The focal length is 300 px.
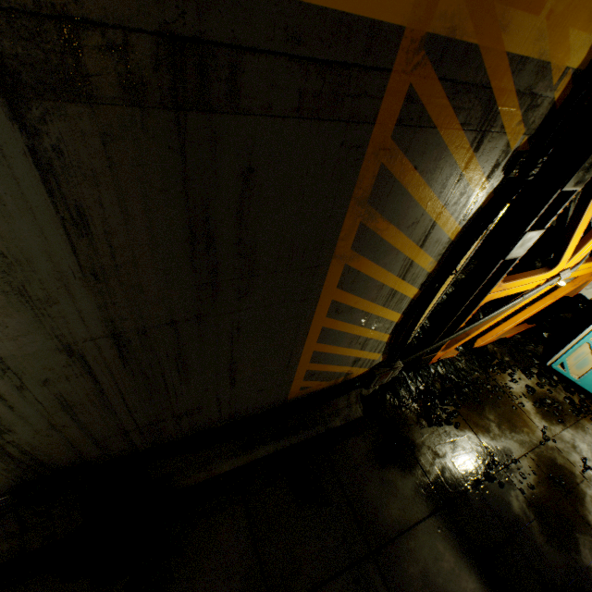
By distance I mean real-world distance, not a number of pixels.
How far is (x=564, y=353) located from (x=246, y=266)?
326 inches

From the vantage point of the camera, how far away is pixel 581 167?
10.8 feet

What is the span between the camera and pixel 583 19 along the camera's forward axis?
6.68 feet

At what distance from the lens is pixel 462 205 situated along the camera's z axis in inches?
117

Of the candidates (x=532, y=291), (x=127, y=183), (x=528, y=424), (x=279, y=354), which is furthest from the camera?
(x=528, y=424)

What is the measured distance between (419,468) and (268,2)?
6.26 meters

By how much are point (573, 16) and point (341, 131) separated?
1778 mm

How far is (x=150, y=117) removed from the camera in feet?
4.75

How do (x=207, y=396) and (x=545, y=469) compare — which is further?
(x=545, y=469)

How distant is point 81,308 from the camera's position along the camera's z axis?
2.04m

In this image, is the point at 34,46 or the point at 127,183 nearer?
the point at 34,46

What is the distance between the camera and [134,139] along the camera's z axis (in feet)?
4.88

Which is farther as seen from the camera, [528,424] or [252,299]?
[528,424]

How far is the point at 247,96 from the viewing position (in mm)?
1554

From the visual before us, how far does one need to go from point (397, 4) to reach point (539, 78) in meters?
1.50

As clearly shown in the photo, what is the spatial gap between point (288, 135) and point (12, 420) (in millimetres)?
3219

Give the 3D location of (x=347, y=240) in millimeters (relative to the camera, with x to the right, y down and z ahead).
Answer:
(458, -499, 2639)

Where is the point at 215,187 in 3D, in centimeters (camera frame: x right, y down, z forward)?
(-50, -67, 182)

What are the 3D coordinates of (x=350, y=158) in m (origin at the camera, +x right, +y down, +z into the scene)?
(0.38, -0.96, 2.06)

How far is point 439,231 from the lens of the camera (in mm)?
3125

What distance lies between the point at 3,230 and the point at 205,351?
1.79 meters

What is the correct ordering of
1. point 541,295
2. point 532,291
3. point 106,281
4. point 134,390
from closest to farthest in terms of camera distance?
point 106,281
point 134,390
point 532,291
point 541,295

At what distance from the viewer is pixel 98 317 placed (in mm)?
2152
